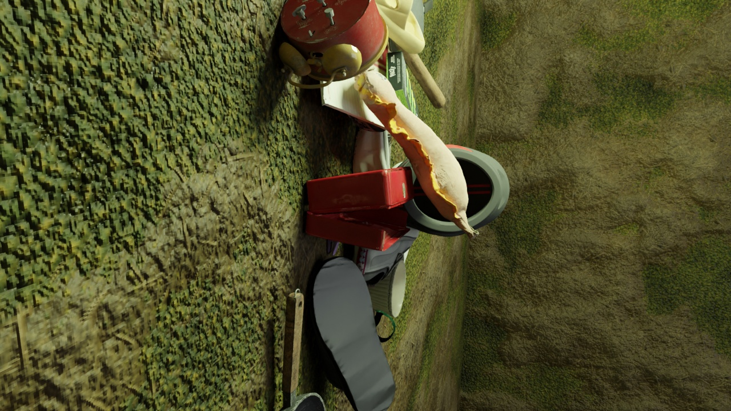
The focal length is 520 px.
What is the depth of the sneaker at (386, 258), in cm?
99.2
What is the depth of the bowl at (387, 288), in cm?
106.2
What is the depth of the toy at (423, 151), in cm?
75.9
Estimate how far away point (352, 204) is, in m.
0.72
